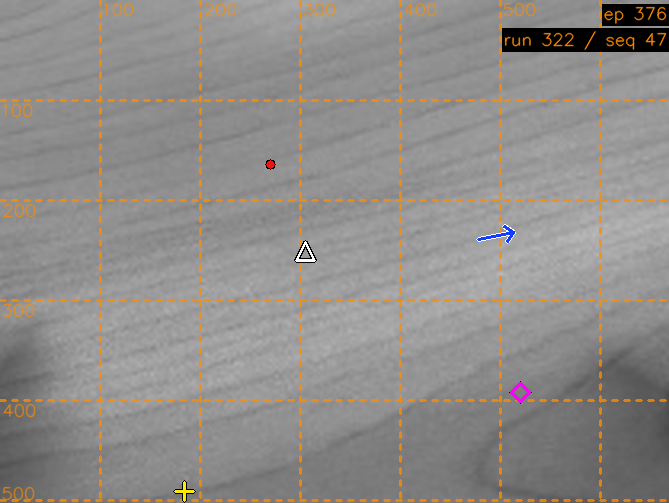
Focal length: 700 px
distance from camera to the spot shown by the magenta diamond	0.099 metres
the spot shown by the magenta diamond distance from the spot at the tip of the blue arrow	0.025 metres
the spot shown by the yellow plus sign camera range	0.090 metres
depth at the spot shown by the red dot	0.111 metres
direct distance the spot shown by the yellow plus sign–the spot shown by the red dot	0.051 metres
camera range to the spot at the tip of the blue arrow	0.110 metres
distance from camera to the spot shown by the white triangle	0.105 metres
